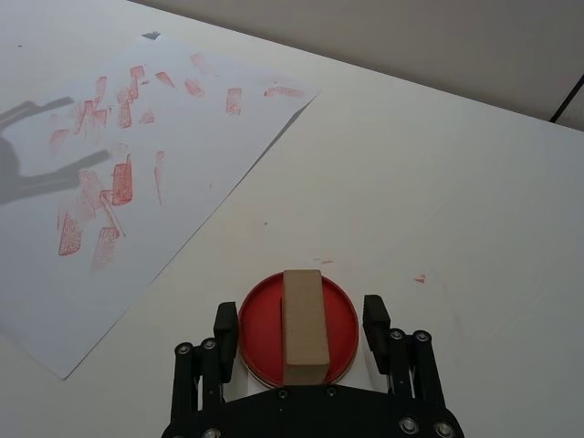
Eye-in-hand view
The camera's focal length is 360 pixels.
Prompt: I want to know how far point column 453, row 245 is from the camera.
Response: 24.2 cm

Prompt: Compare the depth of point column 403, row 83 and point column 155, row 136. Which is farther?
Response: Point column 403, row 83

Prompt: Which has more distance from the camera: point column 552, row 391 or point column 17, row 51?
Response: Point column 17, row 51

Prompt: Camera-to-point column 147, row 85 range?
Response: 33.9 cm

